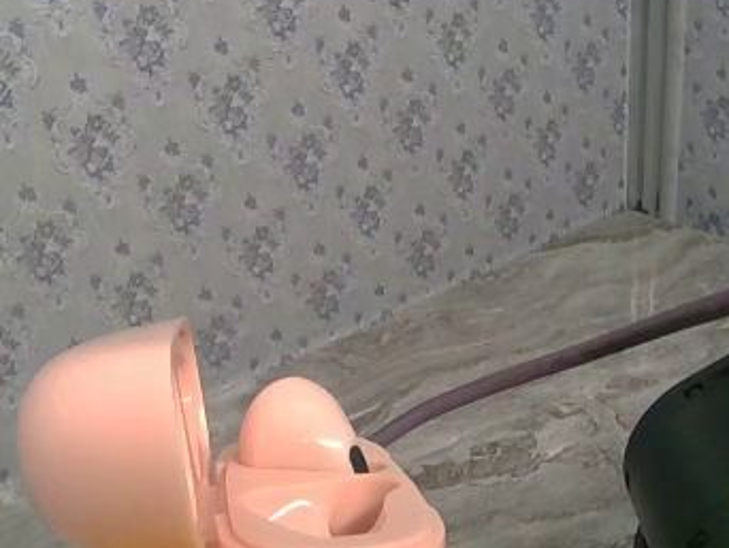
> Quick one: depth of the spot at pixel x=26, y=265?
around 613 millimeters
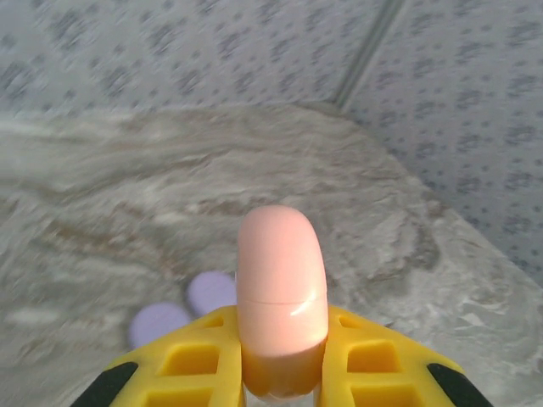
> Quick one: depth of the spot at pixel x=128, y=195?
around 375 millimeters
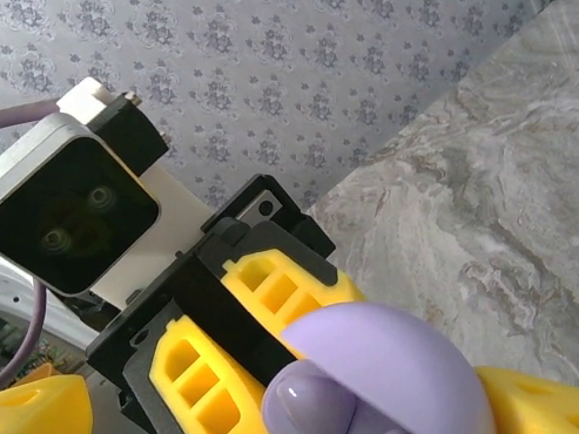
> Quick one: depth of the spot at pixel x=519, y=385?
around 83 millimeters
